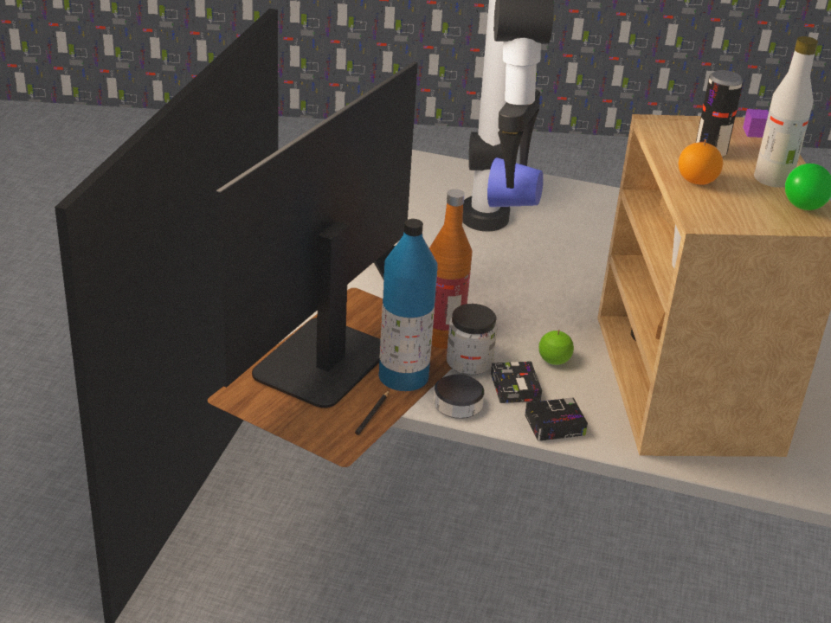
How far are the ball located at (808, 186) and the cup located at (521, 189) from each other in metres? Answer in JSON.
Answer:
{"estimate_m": 0.48}
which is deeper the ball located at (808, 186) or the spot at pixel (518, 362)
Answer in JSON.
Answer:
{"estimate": "spot at pixel (518, 362)"}
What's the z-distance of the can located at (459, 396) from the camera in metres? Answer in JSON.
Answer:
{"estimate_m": 2.11}
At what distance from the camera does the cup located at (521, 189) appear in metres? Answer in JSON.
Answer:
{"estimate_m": 2.12}
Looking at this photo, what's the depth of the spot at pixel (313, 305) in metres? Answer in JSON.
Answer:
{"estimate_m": 2.12}
